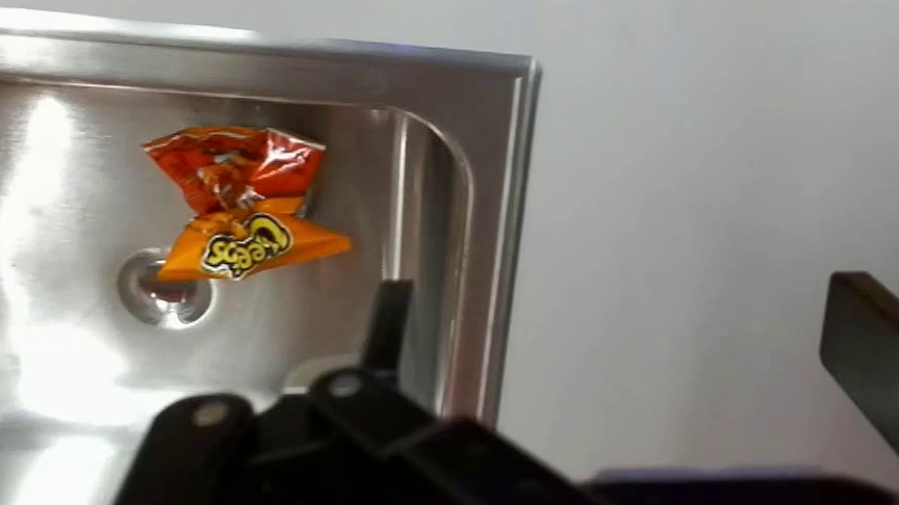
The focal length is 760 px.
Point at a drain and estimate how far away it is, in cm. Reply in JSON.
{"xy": [167, 302], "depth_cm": 56.6}
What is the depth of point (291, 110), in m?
0.505
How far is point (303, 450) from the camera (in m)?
0.112
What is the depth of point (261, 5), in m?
0.389
